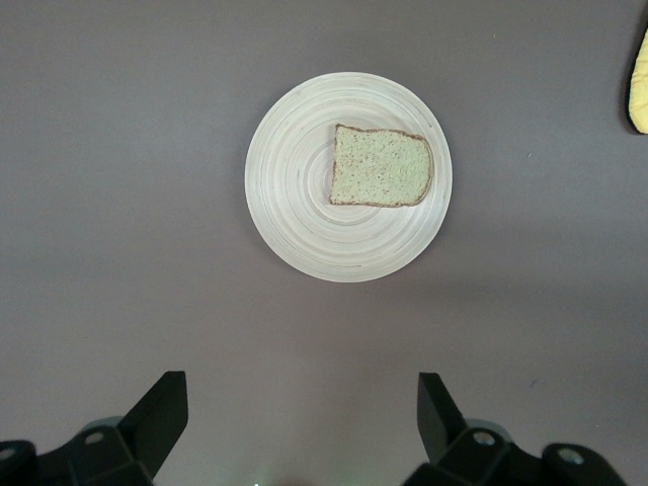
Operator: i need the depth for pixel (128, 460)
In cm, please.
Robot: 9.1 cm.
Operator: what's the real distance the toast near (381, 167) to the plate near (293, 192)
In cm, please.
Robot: 13.8 cm.
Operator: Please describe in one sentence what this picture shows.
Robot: The picture shows a slice of bread on a round, pale plate resting on a grey surface, with two black gripper fingers at the bottom and part of a yellow object at the right edge.
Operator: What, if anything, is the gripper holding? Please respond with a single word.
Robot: Nothing
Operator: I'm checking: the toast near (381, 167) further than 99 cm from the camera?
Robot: No.
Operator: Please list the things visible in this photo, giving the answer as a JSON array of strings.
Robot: ["slice of bread", "round pale plate", "grey surface", "partly visible yellow object", "black gripper fingers"]
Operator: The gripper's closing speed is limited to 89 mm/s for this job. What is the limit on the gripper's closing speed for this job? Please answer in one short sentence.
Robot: The gripper's closing speed is limited to 89 mm/s.
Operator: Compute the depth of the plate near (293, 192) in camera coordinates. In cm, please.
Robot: 60.1 cm.
